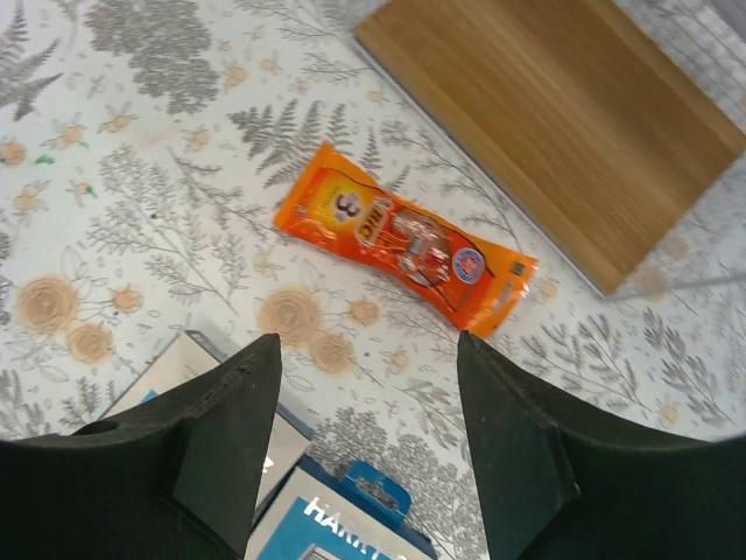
> On which side of the gripper's jaws does the box at pixel (190, 355) appear in the photo, left or right?
(A) right
(B) left
B
> Which side is the box at pixel (190, 355) on compared to the orange snack packet in the image, right or left?
(A) right
(B) left
B
